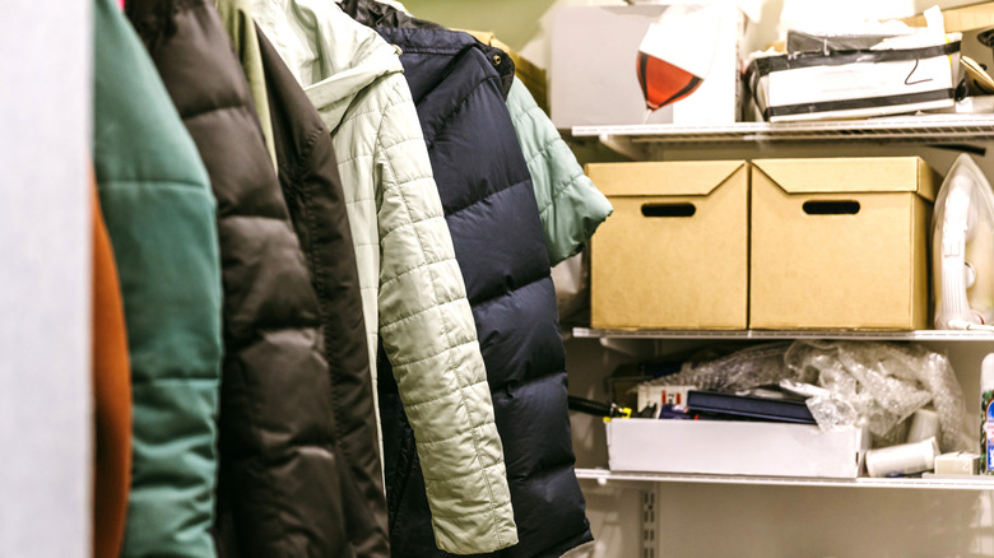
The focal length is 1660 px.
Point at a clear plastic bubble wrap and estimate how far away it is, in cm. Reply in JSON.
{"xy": [849, 382], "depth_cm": 288.9}
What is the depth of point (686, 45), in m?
2.909
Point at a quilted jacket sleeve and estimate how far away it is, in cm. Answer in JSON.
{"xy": [436, 345], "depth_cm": 211.3}
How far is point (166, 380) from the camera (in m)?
1.558
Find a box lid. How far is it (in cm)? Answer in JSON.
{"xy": [850, 175], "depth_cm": 281.0}
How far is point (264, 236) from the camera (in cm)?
169.6
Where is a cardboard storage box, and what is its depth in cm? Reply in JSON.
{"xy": [733, 447], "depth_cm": 286.1}
